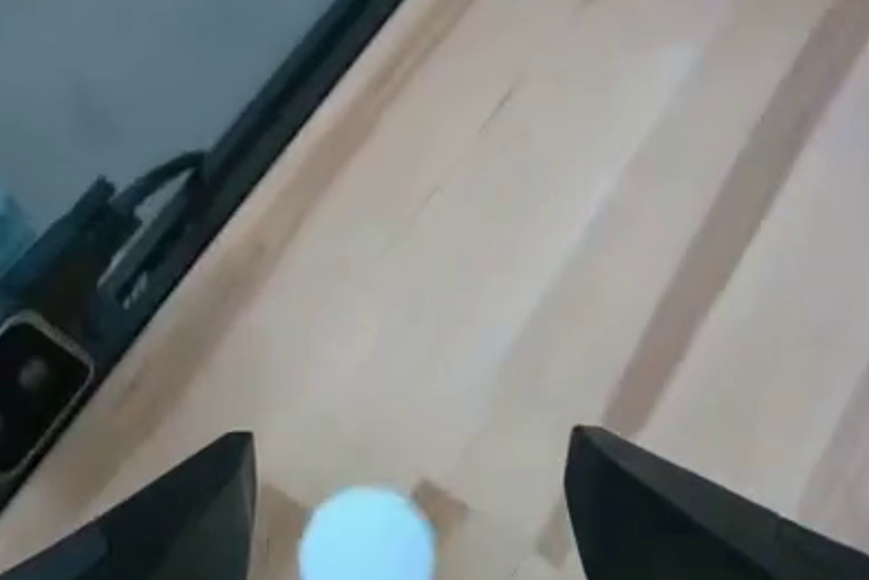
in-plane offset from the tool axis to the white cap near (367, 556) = Left by 6 millimetres; down by 33 millimetres
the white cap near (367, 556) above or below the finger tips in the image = Below
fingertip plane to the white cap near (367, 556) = 19 millimetres
